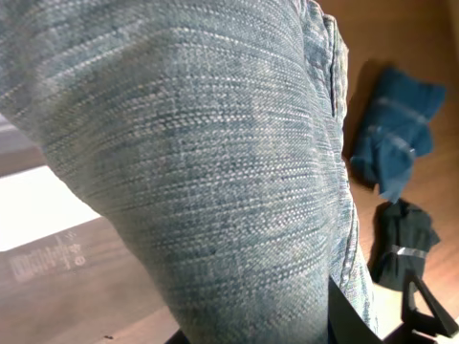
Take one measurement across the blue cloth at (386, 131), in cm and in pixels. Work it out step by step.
Actual size ≈ 14.0 cm
Endpoints: (361, 122), (432, 149)
Size in the image = √((432 - 361)² + (149 - 122)²) = 76 px
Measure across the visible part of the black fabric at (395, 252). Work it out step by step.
Actual size ≈ 16.4 cm
Endpoints: (381, 285), (416, 205)
Size in the image = √((416 - 381)² + (285 - 205)²) = 87 px
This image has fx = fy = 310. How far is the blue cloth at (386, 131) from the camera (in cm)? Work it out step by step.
Depth = focal length × actual size / size in the image = 310 × 14.0 / 76 = 57.1 cm
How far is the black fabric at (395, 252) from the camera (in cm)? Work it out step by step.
Depth = focal length × actual size / size in the image = 310 × 16.4 / 87 = 58.4 cm
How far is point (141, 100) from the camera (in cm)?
6.6
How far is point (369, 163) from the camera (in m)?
0.514
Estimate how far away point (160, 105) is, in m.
0.065
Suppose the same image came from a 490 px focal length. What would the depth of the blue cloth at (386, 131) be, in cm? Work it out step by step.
Depth = focal length × actual size / size in the image = 490 × 14.0 / 76 = 90.3 cm
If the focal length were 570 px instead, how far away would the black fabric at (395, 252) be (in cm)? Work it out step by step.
Depth = focal length × actual size / size in the image = 570 × 16.4 / 87 = 107.4 cm
